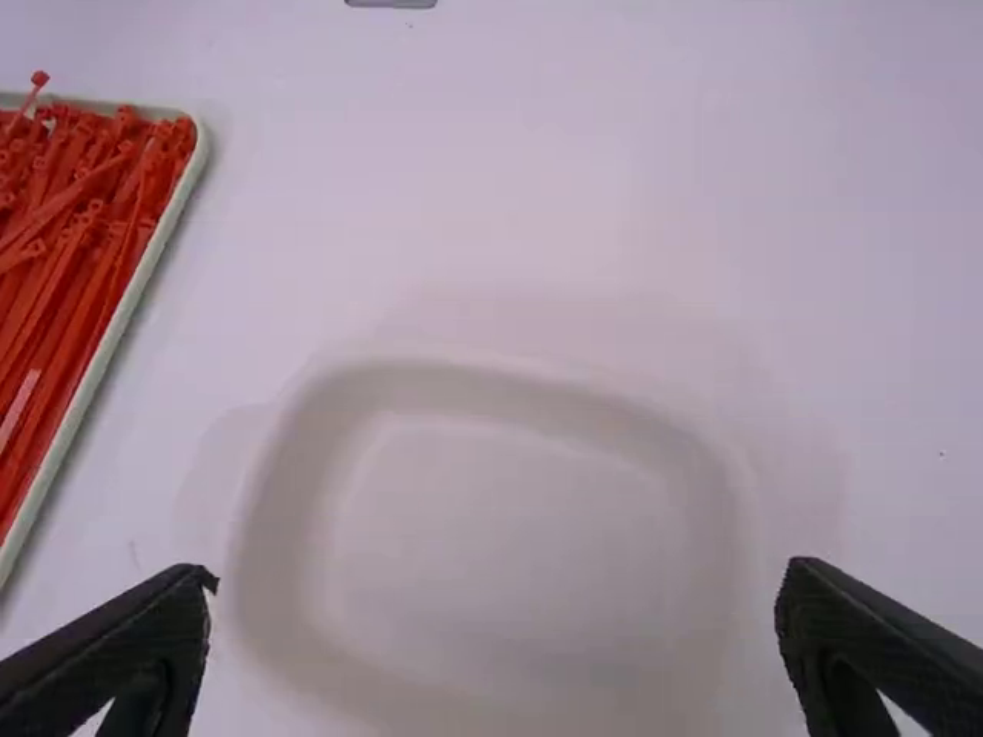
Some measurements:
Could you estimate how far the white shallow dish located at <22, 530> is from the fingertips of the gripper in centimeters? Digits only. 29.1
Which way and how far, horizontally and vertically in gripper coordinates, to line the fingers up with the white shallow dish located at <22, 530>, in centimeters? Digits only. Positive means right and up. [-22.2, -11.5]
